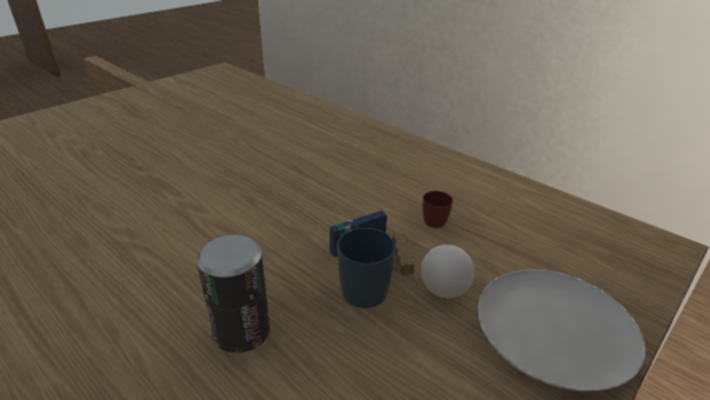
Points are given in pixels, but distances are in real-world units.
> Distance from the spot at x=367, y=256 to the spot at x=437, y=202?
around 7.3 in
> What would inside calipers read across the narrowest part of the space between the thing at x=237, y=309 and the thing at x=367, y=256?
around 3.7 in
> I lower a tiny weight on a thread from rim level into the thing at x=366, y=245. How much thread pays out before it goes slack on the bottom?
around 2.9 in
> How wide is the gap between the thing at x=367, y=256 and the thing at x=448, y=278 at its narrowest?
around 1.5 in
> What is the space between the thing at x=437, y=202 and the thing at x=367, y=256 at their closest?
around 5.3 in
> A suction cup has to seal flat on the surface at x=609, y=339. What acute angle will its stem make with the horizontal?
around 90°
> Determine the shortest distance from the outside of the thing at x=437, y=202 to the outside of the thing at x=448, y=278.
around 3.8 in
